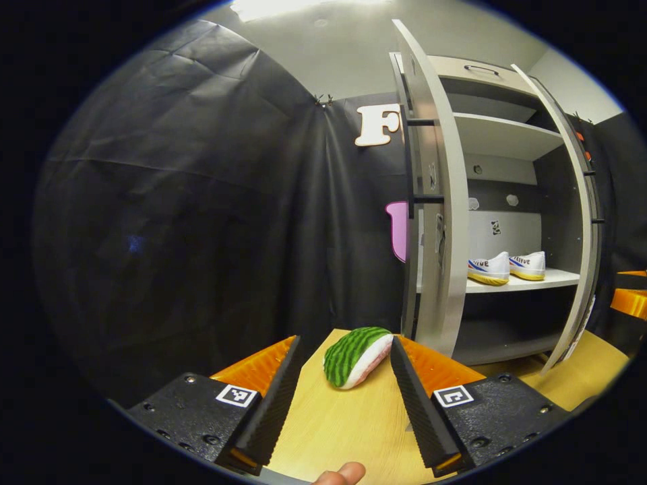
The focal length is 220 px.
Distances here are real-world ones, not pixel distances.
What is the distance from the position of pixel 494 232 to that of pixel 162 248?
0.863m

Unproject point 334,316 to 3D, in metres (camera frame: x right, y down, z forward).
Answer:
(0.048, 0.410, 0.997)

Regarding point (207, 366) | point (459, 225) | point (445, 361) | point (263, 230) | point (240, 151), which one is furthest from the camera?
point (263, 230)

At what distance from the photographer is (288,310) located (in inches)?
29.96

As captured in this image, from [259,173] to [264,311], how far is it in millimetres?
451

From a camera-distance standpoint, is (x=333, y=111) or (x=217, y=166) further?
(x=333, y=111)

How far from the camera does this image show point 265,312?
59.3 cm

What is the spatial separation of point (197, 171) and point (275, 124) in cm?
39.4

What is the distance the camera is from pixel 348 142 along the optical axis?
0.969m

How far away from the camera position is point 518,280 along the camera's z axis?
0.316 metres

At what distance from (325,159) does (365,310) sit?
84.5 centimetres

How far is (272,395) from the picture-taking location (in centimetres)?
6.9

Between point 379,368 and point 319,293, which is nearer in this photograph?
point 379,368

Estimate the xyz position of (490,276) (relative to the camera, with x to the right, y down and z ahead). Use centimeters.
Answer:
(32.1, 7.6, 31.9)

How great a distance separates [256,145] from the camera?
54.4cm

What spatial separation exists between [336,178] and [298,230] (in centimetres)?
35.9

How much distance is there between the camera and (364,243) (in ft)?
3.081

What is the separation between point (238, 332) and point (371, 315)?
2.106 feet

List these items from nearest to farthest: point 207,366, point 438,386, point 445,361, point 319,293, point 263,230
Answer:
point 438,386 → point 445,361 → point 207,366 → point 263,230 → point 319,293

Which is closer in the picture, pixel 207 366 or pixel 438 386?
pixel 438 386

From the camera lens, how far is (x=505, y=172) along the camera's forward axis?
493 millimetres

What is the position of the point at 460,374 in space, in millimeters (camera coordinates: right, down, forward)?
(67, 77, 72)

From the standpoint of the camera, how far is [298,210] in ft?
2.808
